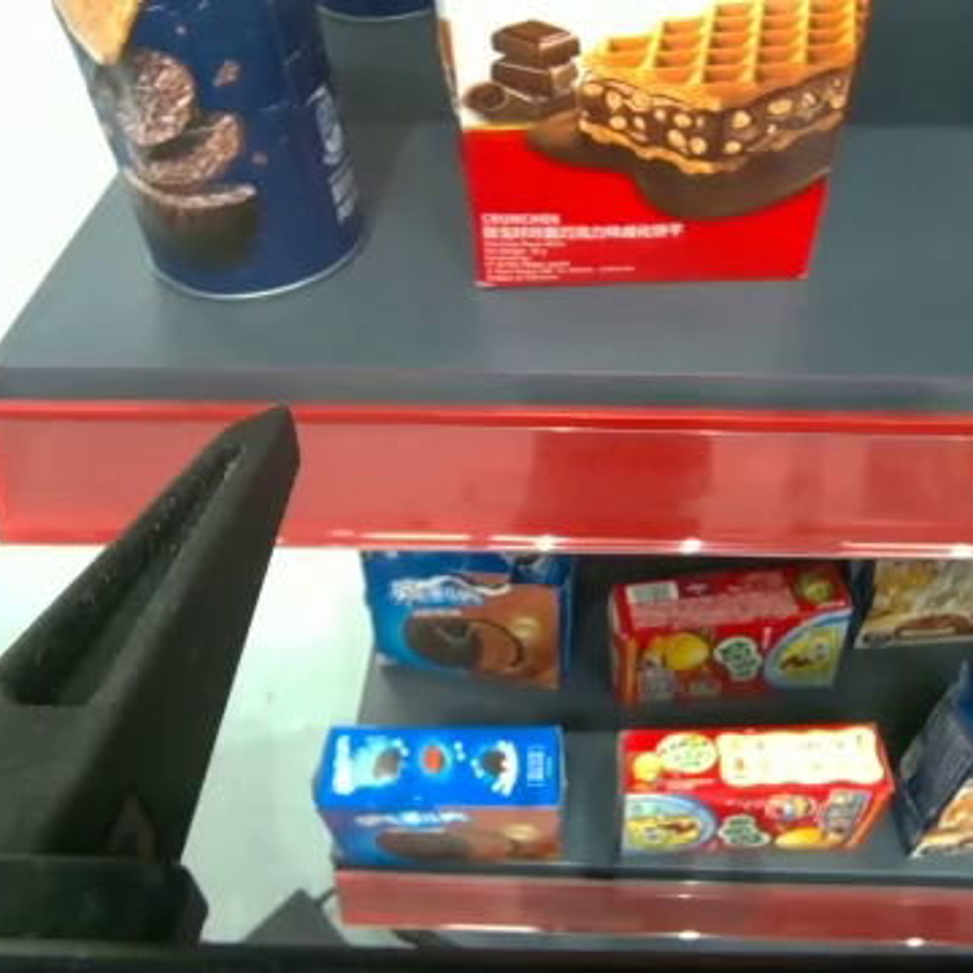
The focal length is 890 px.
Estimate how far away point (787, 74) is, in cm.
20.9
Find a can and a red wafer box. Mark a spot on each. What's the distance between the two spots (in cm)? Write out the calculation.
Can: at (206, 68), depth ≈ 20.7 cm
Red wafer box: at (736, 787), depth ≈ 49.2 cm
Offset across the image ≈ 31.7 cm
Depth offset = 49.2 - 20.7 = 28.5 cm
Total distance = √(offset across the image² + depth offset²) = √(31.7² + 28.5²) = 42.6 cm
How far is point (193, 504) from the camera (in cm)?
10.6
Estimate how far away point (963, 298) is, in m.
0.251
